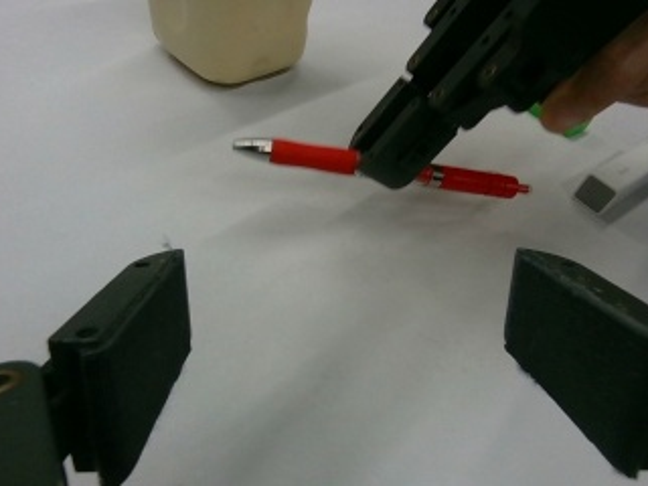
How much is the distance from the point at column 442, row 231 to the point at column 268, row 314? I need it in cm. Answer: 10.3 cm
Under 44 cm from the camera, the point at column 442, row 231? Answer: Yes
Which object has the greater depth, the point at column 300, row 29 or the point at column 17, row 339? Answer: The point at column 300, row 29
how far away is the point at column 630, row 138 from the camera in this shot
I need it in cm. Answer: 32.7 cm
